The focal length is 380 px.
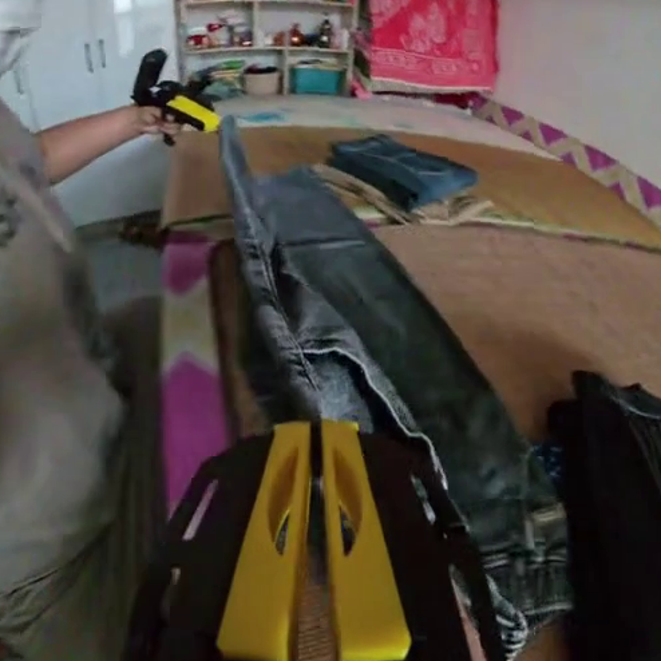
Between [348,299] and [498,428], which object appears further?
[348,299]

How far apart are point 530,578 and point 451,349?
0.38 m

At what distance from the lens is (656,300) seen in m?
0.96

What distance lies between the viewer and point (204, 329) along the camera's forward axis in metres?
0.64

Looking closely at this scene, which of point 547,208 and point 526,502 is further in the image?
point 547,208

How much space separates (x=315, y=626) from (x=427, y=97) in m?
3.55

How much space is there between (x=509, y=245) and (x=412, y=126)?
4.709ft

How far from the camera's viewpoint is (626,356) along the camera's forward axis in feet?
2.33

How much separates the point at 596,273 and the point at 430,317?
2.273ft

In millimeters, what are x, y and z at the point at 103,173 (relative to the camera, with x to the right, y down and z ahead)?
(-1767, -1349, 2684)

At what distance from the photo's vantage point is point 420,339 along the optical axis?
0.64 meters

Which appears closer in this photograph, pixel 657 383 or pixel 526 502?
pixel 526 502

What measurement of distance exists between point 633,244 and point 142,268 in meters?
2.95

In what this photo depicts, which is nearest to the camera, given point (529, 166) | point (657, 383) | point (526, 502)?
point (526, 502)

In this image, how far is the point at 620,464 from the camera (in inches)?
15.25

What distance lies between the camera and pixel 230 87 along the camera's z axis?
2655 millimetres

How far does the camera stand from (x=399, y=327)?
66.0 centimetres

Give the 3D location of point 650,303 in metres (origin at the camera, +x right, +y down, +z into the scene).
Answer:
(0.970, -0.145, 0.938)

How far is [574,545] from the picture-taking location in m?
0.36

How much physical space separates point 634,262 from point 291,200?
3.947 ft

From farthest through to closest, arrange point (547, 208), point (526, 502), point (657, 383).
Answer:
point (547, 208) → point (657, 383) → point (526, 502)

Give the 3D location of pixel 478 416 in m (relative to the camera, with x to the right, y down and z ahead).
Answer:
(0.209, 0.114, 0.503)

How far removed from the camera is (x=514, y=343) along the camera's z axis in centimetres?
67.5
